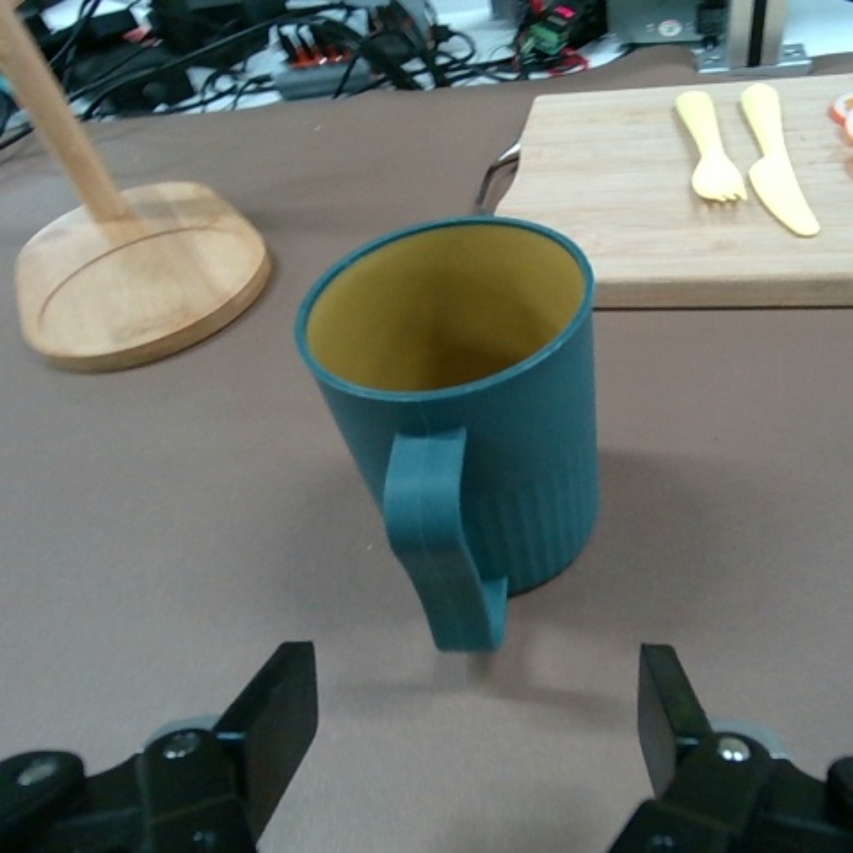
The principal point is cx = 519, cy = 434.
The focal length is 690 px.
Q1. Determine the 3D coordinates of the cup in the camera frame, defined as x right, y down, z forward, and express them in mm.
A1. (-27, -35, 250)

